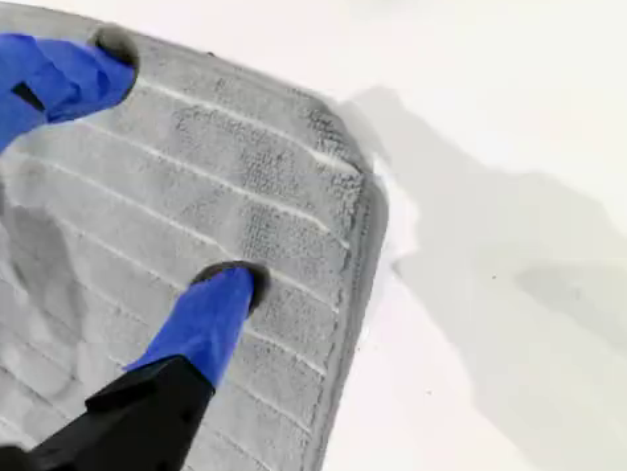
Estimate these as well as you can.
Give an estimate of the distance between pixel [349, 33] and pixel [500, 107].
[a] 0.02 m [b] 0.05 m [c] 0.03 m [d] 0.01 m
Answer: [b] 0.05 m
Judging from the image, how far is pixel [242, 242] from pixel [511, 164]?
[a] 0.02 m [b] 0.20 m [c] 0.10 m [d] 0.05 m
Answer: [c] 0.10 m
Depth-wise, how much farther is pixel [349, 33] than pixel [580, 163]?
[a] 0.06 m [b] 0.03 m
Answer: [b] 0.03 m
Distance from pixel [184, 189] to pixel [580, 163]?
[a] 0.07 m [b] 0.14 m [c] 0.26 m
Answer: [b] 0.14 m
